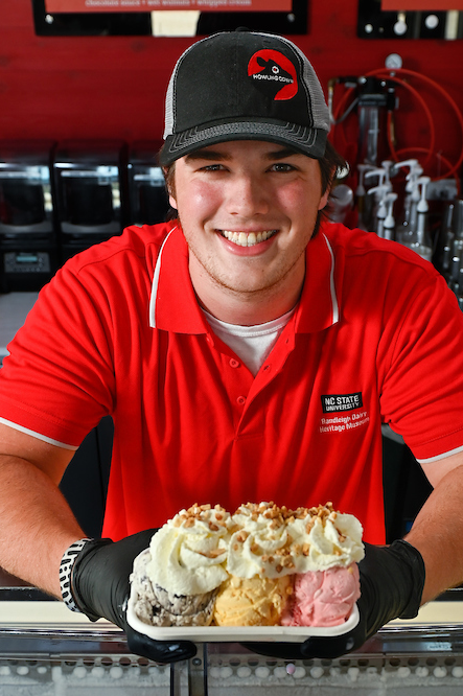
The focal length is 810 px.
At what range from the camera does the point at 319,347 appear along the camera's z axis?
195cm

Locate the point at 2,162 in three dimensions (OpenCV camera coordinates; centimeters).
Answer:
(-97, -78, 362)

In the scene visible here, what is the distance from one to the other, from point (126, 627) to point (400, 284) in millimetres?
1158

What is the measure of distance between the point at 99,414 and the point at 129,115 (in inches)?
96.5

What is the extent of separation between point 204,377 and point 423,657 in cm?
84

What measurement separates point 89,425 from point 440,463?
31.5 inches

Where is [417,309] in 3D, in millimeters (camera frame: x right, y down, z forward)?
(438, -88, 1918)

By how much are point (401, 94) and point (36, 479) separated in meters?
2.95

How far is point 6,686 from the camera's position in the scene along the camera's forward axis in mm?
1367

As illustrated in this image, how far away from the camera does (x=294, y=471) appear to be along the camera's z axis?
6.50ft

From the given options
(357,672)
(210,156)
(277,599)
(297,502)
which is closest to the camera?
(277,599)

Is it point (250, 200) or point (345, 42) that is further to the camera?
point (345, 42)

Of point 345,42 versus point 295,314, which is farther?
point 345,42

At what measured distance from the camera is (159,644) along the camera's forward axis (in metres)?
1.06

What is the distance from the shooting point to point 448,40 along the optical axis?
3843 mm

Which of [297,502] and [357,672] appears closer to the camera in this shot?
[357,672]

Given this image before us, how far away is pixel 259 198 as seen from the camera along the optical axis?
1.72 metres

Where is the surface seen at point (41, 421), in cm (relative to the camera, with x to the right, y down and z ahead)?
(-41, 16, 177)

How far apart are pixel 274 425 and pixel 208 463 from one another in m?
0.19

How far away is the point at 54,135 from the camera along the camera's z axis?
4067mm

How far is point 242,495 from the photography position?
6.51 feet

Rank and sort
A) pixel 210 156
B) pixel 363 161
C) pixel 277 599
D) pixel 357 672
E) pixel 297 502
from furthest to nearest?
1. pixel 363 161
2. pixel 297 502
3. pixel 210 156
4. pixel 357 672
5. pixel 277 599

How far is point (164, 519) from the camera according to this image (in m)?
2.03
